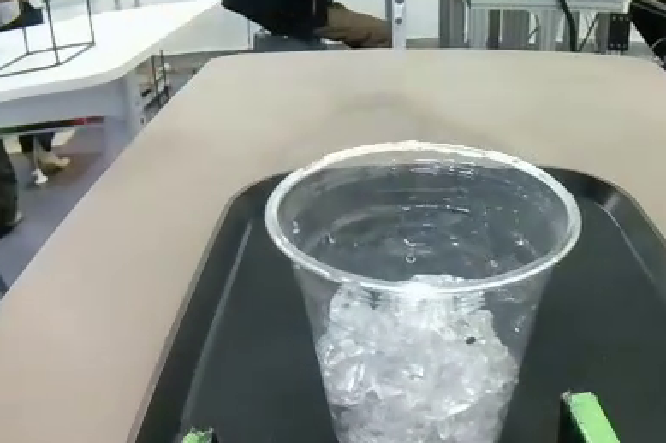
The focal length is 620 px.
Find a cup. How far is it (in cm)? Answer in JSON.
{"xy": [422, 245], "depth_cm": 22.6}
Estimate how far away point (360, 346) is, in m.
0.17
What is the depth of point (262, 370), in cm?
27.6
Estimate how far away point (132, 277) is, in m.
0.34
